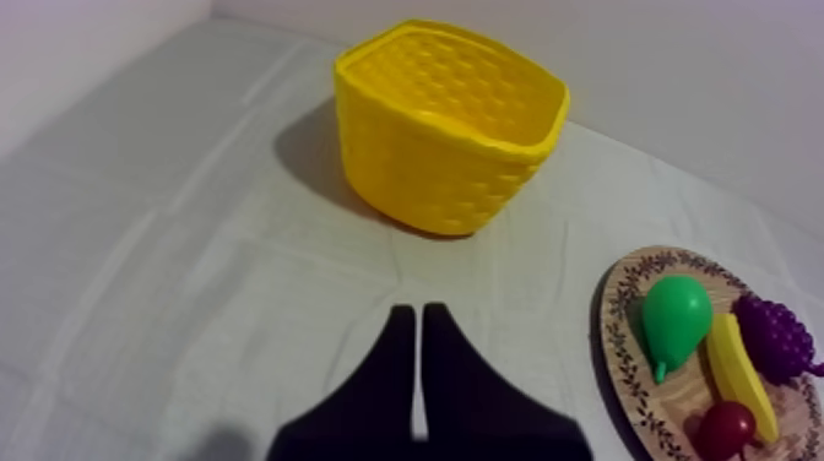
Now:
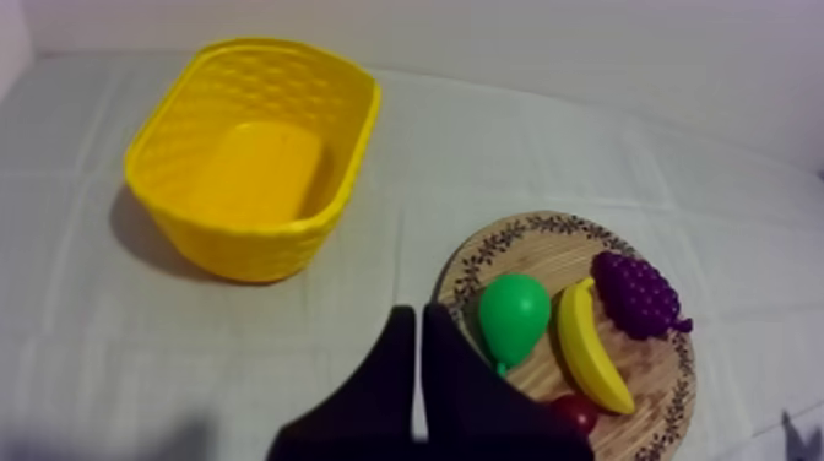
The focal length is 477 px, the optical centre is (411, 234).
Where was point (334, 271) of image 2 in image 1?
[501, 248]
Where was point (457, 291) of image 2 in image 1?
[620, 291]
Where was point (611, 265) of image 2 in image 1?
[752, 305]
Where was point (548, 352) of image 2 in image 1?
[698, 370]
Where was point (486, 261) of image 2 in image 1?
[644, 275]
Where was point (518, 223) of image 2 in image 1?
[669, 254]
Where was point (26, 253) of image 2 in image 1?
[172, 145]
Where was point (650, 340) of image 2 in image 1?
[783, 387]
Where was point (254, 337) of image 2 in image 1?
[413, 280]
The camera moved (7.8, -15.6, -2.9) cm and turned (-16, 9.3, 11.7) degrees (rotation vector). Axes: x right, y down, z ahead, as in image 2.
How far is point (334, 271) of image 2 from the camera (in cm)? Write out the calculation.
In image 1: (501, 248)
Lens distortion: small
Corrected for the turn = (501, 248) rotated by (16, -9.3, -11.7) degrees = (411, 103)
Disparity in y = 103 - 271 = -168 px
Pixels from centre = 103 - 234 = -131 px
Depth = (focal length * move down - pixels from centre * move ahead) / disparity = (477 * (-15.6) - (-131) * (-2.9)) / (-168) = (-7441.2 - 379.9) / (-168) = -7821.1 / (-168) = 46.6 cm
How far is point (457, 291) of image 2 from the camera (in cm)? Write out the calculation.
In image 1: (620, 291)
Lens distortion: too large to triangulate
Depth ~ 46.8 cm
